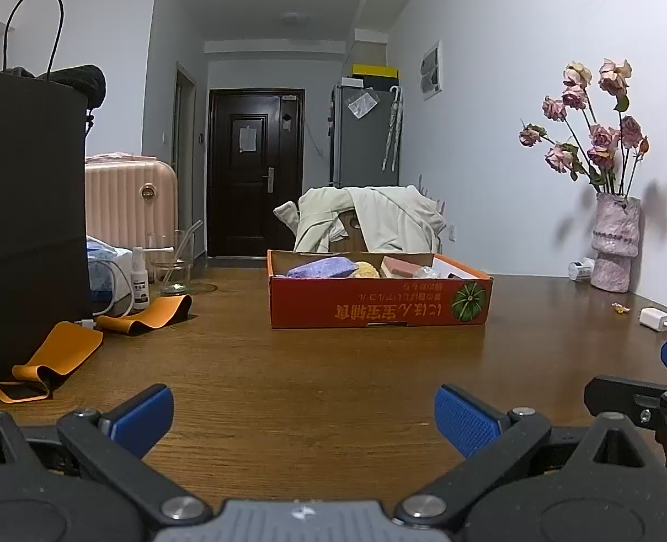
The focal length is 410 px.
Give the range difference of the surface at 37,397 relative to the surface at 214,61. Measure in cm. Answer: About -422.0 centimetres
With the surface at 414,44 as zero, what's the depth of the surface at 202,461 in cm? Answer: About -253.8 centimetres
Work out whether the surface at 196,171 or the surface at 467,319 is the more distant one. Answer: The surface at 196,171
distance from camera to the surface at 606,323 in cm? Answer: About 62.1 centimetres
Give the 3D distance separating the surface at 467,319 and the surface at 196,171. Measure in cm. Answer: About 440.8 centimetres
